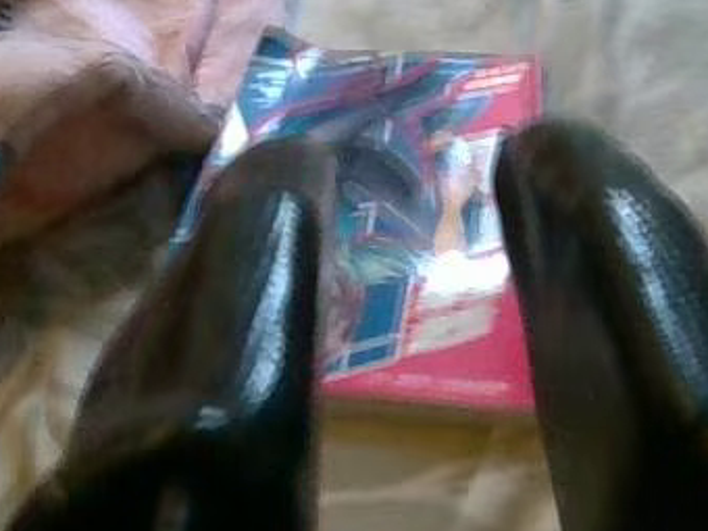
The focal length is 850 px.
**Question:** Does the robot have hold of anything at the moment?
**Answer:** It doesn't seem to be holding anything, as its fingers are apart with a colourful, pink-edged item beyond them.

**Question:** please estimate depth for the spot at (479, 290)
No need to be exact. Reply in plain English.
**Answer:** The distance from the camera to the spot at (479, 290) is 305 millimetres.

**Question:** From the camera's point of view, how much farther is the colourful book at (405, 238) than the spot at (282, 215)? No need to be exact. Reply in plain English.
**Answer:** The colourful book at (405, 238) sits deeper in the scene than the spot at (282, 215), by 251 millimetres.

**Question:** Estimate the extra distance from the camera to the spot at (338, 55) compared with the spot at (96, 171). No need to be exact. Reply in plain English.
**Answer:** In this image, the spot at (338, 55) is behind the spot at (96, 171) by roughly 78 millimetres.

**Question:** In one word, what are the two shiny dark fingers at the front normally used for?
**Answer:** Gripping

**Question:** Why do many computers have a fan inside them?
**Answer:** A fan moves air through the computer to keep its parts from getting too hot.

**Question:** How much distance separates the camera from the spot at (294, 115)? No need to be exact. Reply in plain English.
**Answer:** In this image, the depth of the spot at (294, 115) is roughly 386 millimetres.

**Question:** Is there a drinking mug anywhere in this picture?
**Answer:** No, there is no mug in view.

